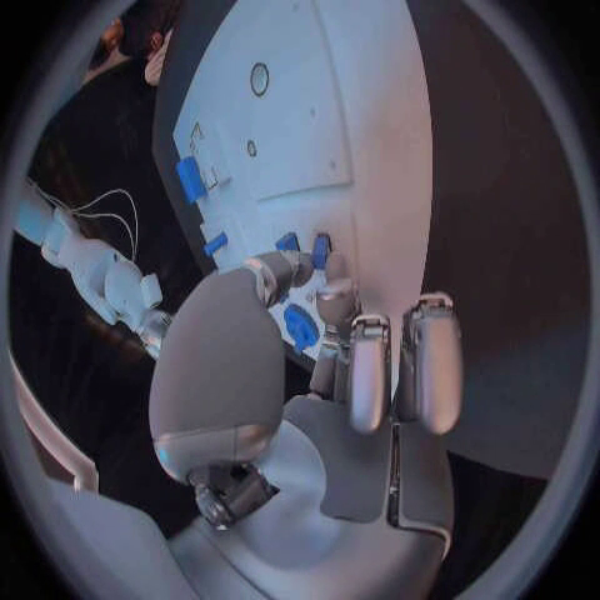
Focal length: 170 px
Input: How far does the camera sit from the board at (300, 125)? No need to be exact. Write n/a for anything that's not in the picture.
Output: 10 centimetres.
